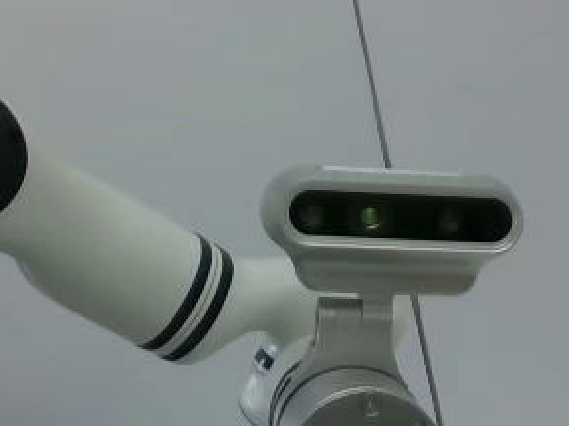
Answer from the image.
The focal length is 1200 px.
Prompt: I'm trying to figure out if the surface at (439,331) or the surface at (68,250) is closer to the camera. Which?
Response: surface at (68,250)

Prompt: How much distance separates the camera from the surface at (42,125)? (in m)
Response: 0.86

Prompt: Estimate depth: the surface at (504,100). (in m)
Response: 0.89

